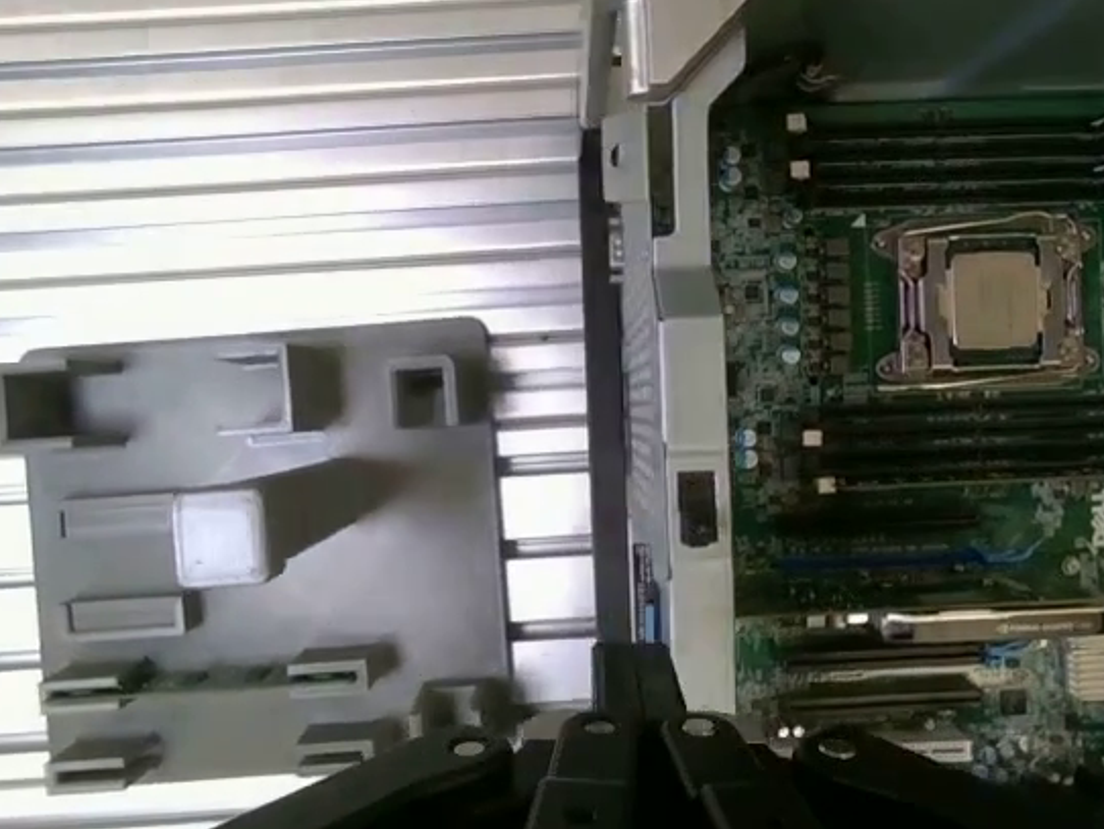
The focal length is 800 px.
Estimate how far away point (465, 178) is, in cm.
37.9
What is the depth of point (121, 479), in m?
0.37
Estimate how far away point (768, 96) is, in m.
0.35
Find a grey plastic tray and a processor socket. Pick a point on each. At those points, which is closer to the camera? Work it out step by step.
Grey plastic tray: at (267, 512), depth ≈ 23.8 cm
Processor socket: at (990, 300), depth ≈ 35.2 cm
Depths: 23.8 < 35.2
Closer to the camera: grey plastic tray
